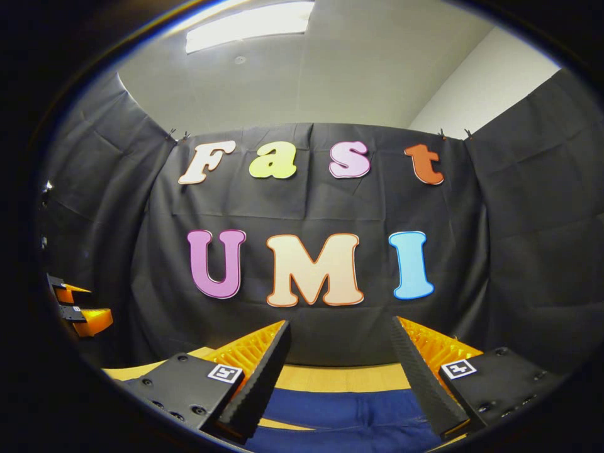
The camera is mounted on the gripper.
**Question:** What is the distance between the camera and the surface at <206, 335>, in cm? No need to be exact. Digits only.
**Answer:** 71

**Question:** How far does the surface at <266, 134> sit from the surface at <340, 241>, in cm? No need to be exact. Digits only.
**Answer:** 74

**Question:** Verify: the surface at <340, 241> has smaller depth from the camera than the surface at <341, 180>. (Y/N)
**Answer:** Y.

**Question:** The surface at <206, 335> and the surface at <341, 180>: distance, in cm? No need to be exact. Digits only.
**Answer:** 99

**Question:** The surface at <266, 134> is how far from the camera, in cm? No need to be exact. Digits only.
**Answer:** 97

